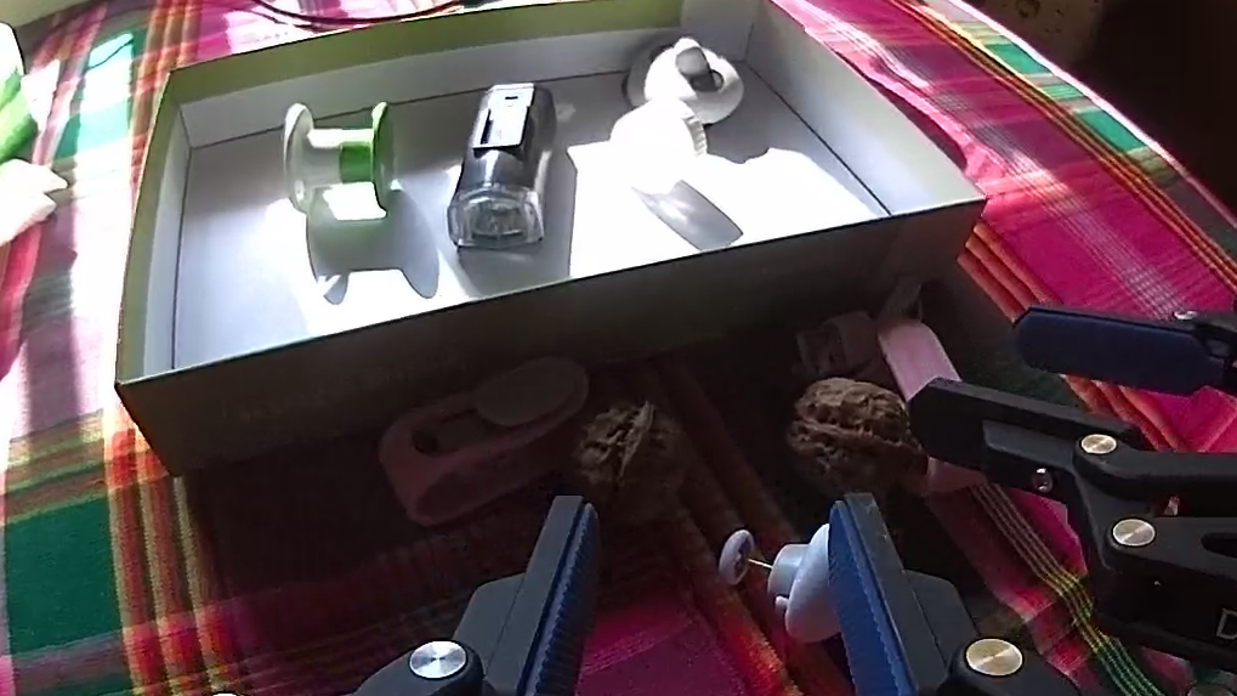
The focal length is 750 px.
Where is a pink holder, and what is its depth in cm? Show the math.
Location: (482, 435)
Endpoints: (471, 390), (514, 490)
Span in the image = sqrt((514 - 471)**2 + (490 - 390)**2) = 109 px
True span ~ 2.4 cm
Distance = focal length * true span / span in the image = 750 * 2.4 / 109 = 16.5 cm
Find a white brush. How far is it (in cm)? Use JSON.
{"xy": [664, 131], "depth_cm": 23.1}
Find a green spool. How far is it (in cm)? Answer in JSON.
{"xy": [342, 168], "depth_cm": 19.8}
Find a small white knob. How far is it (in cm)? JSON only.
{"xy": [792, 581], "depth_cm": 14.6}
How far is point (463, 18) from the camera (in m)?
0.24
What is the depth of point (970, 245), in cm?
26.2
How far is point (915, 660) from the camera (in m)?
0.08
